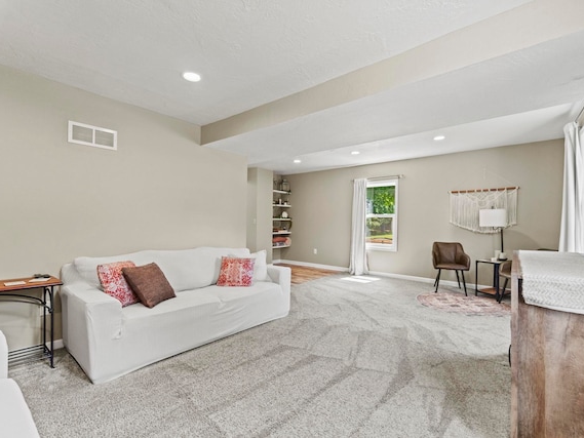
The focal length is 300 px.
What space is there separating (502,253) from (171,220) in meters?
4.86

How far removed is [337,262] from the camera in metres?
7.10

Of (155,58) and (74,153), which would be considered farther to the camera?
(74,153)

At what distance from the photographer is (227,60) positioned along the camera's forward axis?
7.62 feet

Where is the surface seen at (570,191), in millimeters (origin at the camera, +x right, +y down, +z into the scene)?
(3090, -309, 3291)

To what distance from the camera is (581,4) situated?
1568 mm

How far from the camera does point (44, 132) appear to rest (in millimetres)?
2685

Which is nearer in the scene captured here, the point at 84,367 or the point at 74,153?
the point at 84,367

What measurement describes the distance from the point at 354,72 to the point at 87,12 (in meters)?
1.89

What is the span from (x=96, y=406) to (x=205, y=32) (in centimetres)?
252

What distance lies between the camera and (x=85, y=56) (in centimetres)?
231

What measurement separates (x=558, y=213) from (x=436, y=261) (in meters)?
1.84

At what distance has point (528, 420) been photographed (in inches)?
48.8

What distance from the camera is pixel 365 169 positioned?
662 centimetres

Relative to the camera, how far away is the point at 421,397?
6.43ft

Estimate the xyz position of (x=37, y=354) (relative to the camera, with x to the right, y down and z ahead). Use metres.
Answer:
(-2.20, 1.17, 2.55)

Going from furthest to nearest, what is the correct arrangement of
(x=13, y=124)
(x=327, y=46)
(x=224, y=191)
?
(x=224, y=191), (x=13, y=124), (x=327, y=46)

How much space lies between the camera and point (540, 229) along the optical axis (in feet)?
15.2

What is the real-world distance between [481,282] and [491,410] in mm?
3888

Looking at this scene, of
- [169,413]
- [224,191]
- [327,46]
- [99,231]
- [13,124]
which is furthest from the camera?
[224,191]

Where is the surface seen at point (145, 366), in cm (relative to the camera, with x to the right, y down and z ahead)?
(-117, 118, 235)

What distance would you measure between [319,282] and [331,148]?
107 inches

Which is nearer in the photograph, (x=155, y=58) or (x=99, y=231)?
(x=155, y=58)
